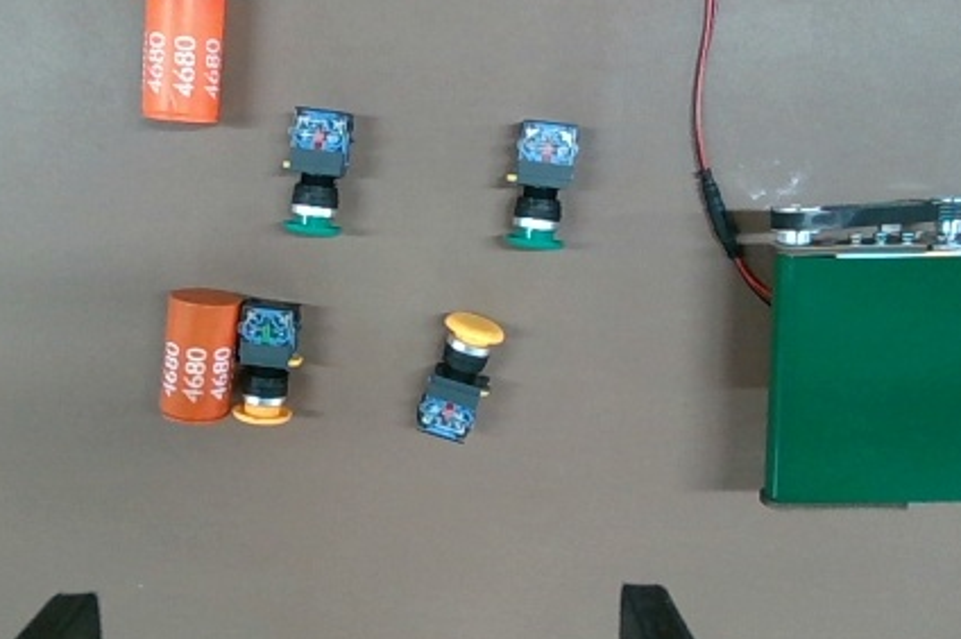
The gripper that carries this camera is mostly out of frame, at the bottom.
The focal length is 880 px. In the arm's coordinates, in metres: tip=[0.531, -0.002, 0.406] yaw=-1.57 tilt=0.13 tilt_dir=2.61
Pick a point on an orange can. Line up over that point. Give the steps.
Orange can: at (180, 16)
Where the gripper would land: (447, 247)
Offset right in the image ≈ -0.153 m
Offset up in the image ≈ 0.145 m
Image right, in the arm's axes = (cos(yaw), sin(yaw)) = (cos(-1.57), sin(-1.57)) = (0.001, -1.000)
Image up, in the arm's axes = (-sin(yaw), cos(yaw)) = (1.000, 0.001)
Move = offset right × image right + offset up × image up = -0.153 × (0.001, -1.000) + 0.145 × (1.000, 0.001) = (0.145, 0.153) m
Target = tip + move = (0.531, -0.002) + (0.145, 0.153) = (0.676, 0.151) m
Distance to move = √(0.145² + 0.153²) = 0.211 m
Lined up before moving (within 0.02 m)? 0.211 ≥ 0.02, so no
